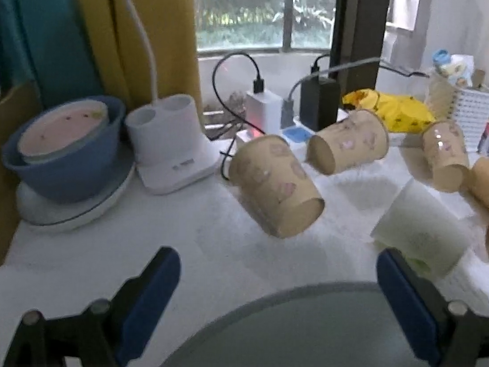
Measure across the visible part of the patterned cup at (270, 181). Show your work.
True span ≈ 10.3 cm
Endpoints: (245, 143), (303, 231)
Span in pixels = √((303 − 245)² + (231 − 143)²) = 105 px
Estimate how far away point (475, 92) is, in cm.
32.6
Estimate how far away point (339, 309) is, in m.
0.199
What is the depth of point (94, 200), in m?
0.258
